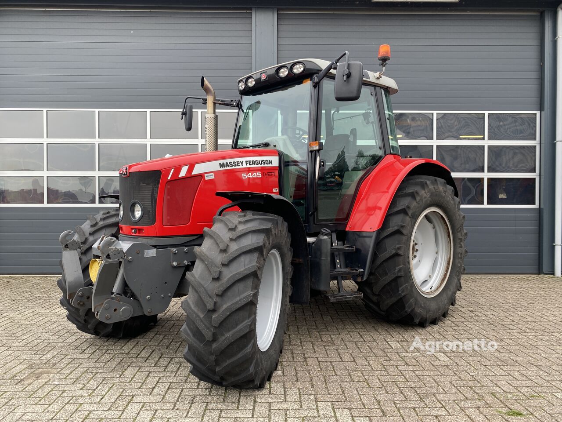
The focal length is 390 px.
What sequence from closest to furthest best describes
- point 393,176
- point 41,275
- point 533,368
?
1. point 533,368
2. point 393,176
3. point 41,275

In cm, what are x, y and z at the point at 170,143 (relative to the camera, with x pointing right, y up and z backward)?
(-192, 118, -673)

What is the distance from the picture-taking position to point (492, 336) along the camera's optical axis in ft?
11.8

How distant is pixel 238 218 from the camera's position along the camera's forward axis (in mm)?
2537

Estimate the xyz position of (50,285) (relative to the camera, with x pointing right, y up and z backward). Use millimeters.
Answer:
(-3517, -1128, -5914)

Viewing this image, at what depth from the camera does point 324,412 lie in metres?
2.28

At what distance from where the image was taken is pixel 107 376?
2768 mm

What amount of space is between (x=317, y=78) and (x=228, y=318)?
2201 millimetres

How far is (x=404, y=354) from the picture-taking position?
3.16 meters

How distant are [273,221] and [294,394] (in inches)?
44.3

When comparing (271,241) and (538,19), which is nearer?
(271,241)

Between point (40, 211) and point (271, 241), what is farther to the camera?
point (40, 211)

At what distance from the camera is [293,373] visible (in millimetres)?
2799

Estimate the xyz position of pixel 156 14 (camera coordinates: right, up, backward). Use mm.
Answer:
(-2149, 3385, -6699)

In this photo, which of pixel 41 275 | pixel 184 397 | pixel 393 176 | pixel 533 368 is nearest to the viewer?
pixel 184 397

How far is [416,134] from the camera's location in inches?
268

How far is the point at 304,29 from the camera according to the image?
6746 mm

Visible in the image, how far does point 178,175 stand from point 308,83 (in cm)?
147

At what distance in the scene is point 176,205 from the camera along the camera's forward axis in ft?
9.36

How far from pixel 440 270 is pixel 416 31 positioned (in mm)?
4620

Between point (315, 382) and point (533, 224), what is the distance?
5.91 meters

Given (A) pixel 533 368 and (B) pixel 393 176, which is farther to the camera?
(B) pixel 393 176

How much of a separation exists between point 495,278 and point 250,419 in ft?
18.4
